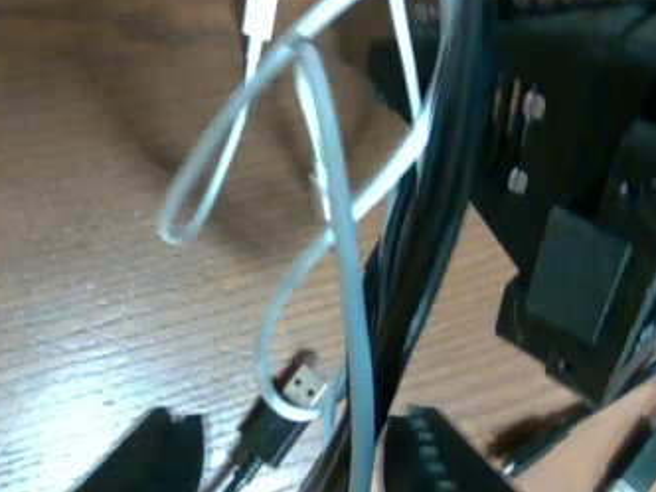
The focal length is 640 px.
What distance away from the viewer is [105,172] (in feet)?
0.646

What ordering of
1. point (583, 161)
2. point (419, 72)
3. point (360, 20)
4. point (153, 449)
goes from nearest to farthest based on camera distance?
point (153, 449) < point (583, 161) < point (419, 72) < point (360, 20)

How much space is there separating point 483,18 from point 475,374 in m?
0.168

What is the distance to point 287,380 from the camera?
22.4cm

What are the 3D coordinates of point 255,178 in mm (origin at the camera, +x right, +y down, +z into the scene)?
(-25, -23, 215)

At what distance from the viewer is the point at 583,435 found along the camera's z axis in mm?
275

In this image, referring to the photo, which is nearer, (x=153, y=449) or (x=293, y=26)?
(x=153, y=449)

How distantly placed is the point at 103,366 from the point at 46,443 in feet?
0.093

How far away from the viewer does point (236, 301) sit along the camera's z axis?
21.6 centimetres

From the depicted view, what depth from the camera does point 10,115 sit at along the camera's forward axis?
18.6 centimetres

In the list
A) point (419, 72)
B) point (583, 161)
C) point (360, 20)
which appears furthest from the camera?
point (360, 20)

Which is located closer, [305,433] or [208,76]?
[208,76]

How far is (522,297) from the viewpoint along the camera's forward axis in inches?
5.28

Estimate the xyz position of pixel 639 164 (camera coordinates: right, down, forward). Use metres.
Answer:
(0.049, -0.013, 0.103)

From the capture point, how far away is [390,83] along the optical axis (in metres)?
0.193

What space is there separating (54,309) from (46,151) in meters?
0.048

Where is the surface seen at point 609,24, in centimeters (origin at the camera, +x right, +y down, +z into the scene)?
(5.8, -4.6, 13.3)

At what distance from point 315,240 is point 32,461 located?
0.114 metres

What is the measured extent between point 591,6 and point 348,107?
0.096 meters

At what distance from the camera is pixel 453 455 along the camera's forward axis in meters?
0.080

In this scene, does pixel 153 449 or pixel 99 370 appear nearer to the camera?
pixel 153 449

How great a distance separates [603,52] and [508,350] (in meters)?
0.159

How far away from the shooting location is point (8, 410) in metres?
0.191
